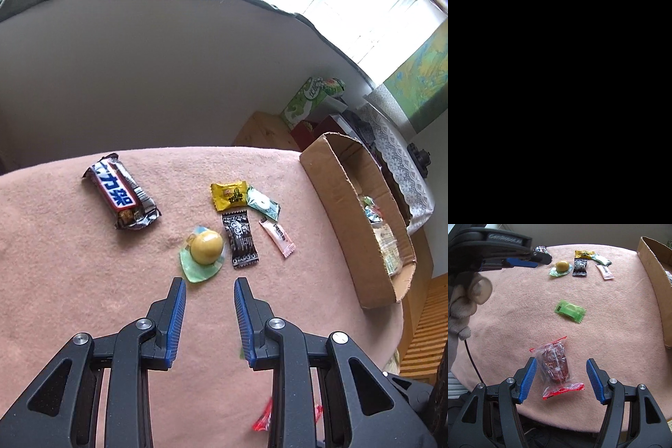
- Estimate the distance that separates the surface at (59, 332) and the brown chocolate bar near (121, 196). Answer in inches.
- 4.8 inches
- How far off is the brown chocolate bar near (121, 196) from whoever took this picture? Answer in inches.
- 6.1 inches
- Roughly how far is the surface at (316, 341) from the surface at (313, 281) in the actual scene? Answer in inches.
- 6.9 inches
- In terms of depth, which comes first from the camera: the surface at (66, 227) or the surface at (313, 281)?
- the surface at (66, 227)
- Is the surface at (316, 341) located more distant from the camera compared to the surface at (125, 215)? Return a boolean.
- false
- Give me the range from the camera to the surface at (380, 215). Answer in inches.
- 12.7 inches
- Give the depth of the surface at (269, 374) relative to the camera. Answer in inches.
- 6.4 inches
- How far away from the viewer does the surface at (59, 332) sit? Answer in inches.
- 4.3 inches
